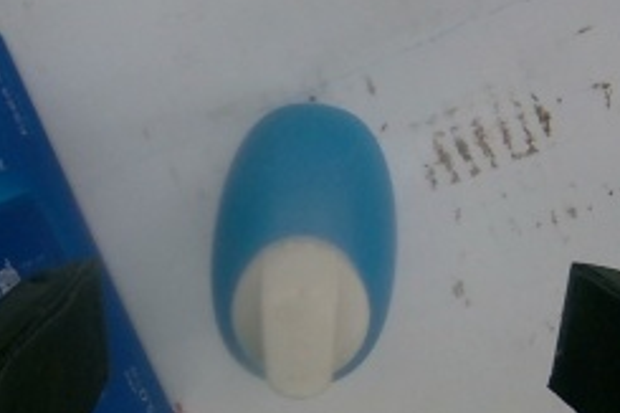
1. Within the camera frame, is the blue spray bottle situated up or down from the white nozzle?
up
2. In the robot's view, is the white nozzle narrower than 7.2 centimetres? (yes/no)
yes
